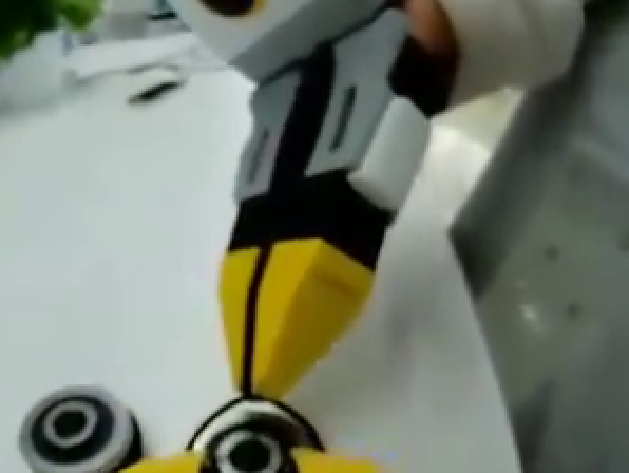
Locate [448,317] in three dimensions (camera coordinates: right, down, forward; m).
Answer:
(0.066, 0.039, 0.209)

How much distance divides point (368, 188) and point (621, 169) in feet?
0.526

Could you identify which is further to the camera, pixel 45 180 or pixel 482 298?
pixel 45 180

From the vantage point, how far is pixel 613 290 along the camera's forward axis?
0.183m

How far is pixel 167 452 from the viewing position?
0.139 metres

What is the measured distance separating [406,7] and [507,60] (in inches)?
2.68

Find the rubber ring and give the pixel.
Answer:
[250, 414]

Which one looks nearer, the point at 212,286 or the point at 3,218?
the point at 212,286

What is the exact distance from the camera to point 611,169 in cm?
19.8

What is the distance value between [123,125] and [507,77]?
430mm

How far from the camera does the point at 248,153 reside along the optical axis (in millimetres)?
179

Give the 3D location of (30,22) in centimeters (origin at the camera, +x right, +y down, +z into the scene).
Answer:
(-44.5, -35.8, 56.1)

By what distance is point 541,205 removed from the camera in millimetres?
241

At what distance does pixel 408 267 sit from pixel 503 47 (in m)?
0.127

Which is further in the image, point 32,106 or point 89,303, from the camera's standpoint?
point 32,106

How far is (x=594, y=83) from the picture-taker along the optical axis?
211 millimetres

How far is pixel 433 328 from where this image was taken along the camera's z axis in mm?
202

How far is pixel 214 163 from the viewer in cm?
37.0
